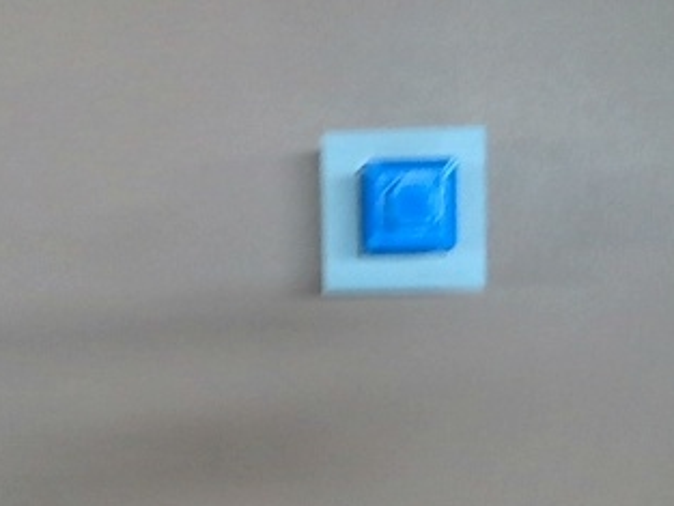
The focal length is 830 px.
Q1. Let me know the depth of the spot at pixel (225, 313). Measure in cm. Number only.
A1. 55.3

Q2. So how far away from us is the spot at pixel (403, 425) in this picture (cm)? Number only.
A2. 55.1

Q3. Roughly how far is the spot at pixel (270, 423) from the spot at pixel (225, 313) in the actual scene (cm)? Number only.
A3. 8.0

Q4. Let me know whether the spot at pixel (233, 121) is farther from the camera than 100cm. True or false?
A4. false

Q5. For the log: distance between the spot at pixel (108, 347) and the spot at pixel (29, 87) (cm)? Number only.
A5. 18.5

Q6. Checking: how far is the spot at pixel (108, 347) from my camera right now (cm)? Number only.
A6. 55.4

